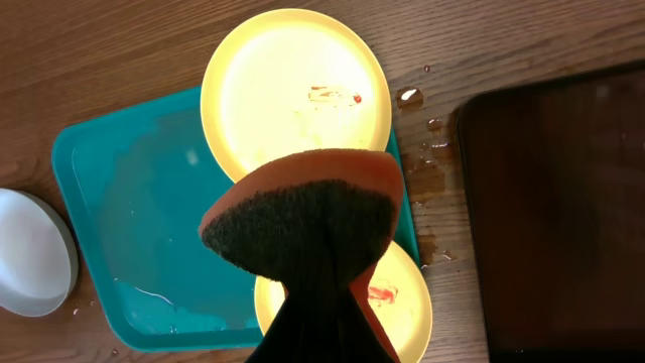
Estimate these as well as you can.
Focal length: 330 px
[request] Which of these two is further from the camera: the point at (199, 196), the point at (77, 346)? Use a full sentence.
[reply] Looking at the point at (199, 196) and the point at (77, 346), the one further back is the point at (77, 346).
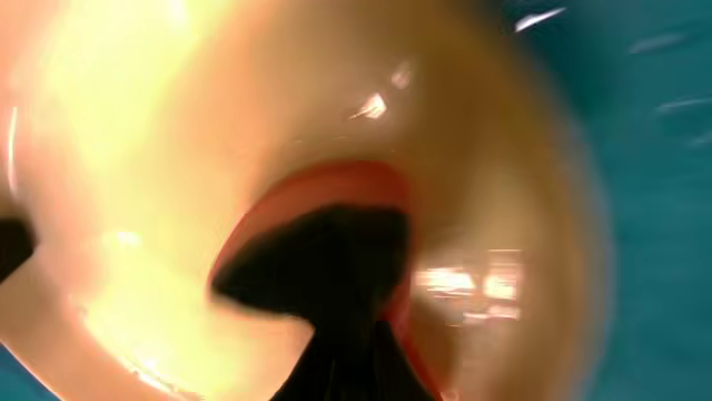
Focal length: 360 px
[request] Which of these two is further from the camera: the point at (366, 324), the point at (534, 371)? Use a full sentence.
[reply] Looking at the point at (366, 324) and the point at (534, 371), the one further back is the point at (534, 371).
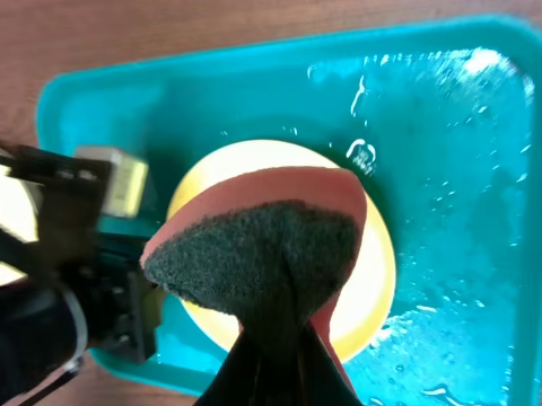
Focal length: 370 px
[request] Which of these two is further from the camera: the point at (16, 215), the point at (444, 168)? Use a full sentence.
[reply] Looking at the point at (16, 215) and the point at (444, 168), the one further back is the point at (16, 215).
